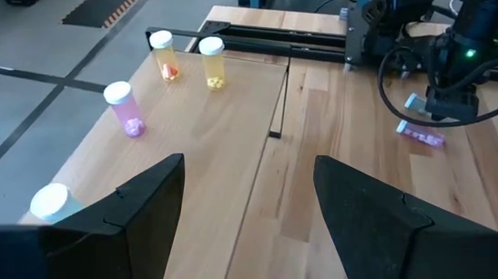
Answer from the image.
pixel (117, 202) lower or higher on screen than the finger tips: lower
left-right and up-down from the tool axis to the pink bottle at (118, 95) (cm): 11.8 left; 2.2 down
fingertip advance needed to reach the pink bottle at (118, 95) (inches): 7.1
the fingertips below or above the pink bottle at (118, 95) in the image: below
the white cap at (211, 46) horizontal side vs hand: left
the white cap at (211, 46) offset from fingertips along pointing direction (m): 0.242
